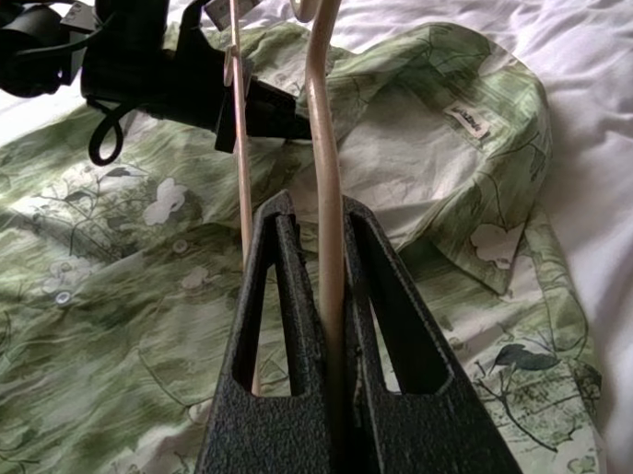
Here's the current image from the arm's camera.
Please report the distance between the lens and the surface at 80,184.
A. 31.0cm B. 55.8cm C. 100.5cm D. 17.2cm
B.

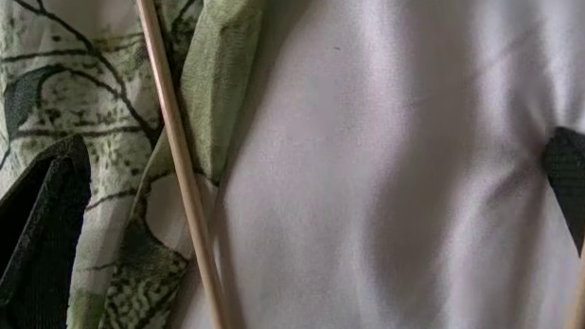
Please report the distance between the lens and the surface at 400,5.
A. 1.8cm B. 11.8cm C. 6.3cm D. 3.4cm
B.

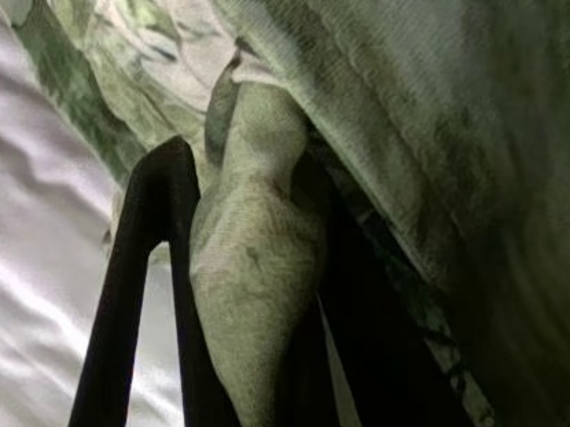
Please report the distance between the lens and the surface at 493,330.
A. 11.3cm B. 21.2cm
A.

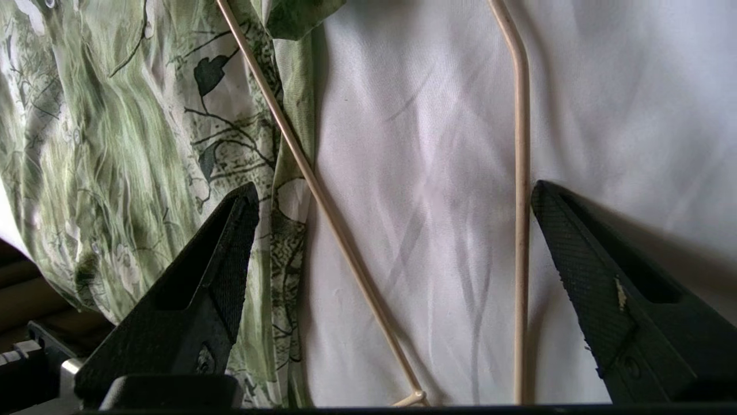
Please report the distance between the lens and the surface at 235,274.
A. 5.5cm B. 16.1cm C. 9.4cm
C.

